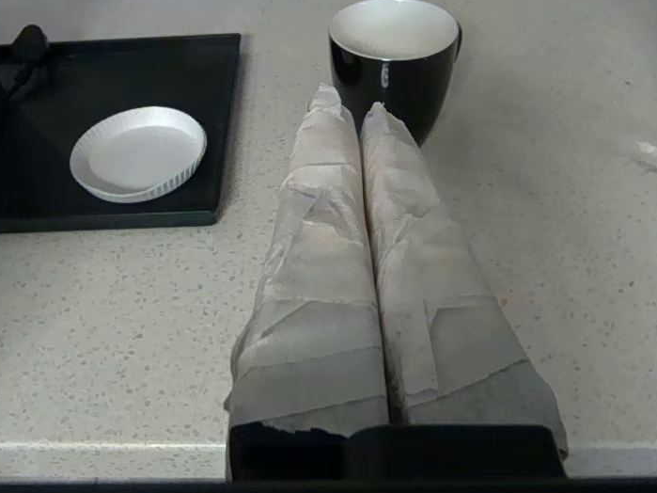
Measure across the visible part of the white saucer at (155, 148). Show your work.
Physical size ~ 10.0 cm
Opposite edges: (74, 176), (204, 133)
Size in pixels = sqrt((204 - 74)**2 + (176 - 133)**2) = 137 px
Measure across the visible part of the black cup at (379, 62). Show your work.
Physical size ~ 8.1 cm
Opposite edges: (330, 52), (450, 78)
Size in pixels = sqrt((450 - 330)**2 + (78 - 52)**2) = 123 px
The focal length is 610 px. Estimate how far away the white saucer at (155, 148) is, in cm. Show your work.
Distance from the camera = focal length * physical size / size in pixels = 610 * 10.0 / 137 = 44.5 cm
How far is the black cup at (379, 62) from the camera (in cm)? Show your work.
Distance from the camera = focal length * physical size / size in pixels = 610 * 8.1 / 123 = 40.2 cm
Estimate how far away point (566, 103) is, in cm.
49.7
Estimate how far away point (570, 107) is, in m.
0.49
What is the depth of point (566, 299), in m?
0.36
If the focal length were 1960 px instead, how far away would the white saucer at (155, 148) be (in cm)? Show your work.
Distance from the camera = focal length * physical size / size in pixels = 1960 * 10.0 / 137 = 143.1 cm
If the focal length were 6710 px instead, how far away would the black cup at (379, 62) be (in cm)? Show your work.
Distance from the camera = focal length * physical size / size in pixels = 6710 * 8.1 / 123 = 441.9 cm
